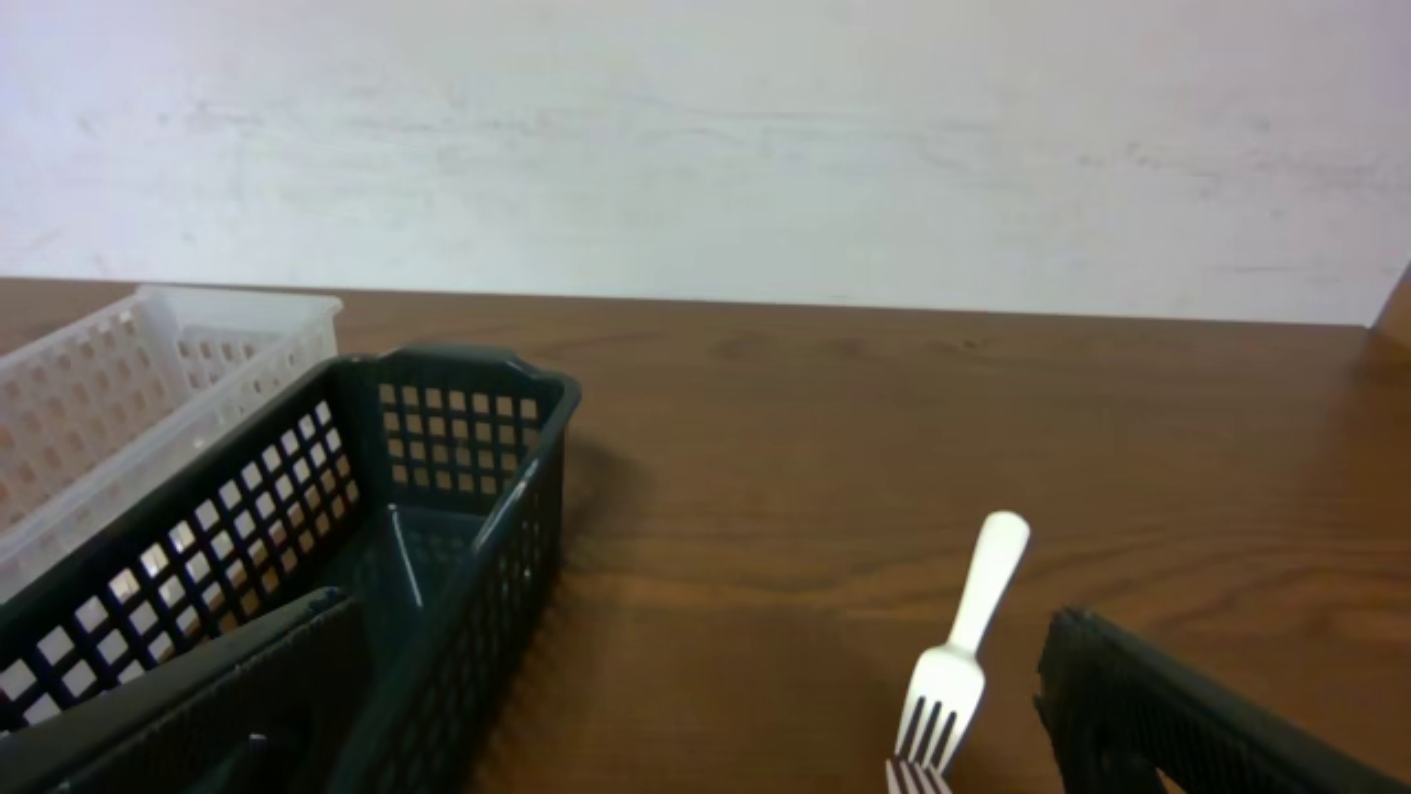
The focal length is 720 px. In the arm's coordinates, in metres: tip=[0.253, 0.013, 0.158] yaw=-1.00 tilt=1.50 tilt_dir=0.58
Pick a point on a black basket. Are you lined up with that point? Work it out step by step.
Black basket: pixel (334, 554)
Spot straight below the gripper: below the image
Offset right in the image ≈ -0.184 m
Offset up in the image ≈ 0.197 m
Image right, in the arm's axes = (cos(yaw), sin(yaw)) = (cos(-1.00), sin(-1.00)) = (0.540, -0.841)
Image up, in the arm's axes = (-sin(yaw), cos(yaw)) = (0.841, 0.540)
Move = offset right × image right + offset up × image up = -0.184 × (0.540, -0.841) + 0.197 × (0.841, 0.540) = (0.066, 0.261) m
New position = tip + move = (0.253, 0.013) + (0.066, 0.261) = (0.319, 0.274) m
Length of the move = √(0.066² + 0.261²) = 0.269 m
Lined up (within 0.02 m)? 0.269 ≥ 0.02, so no
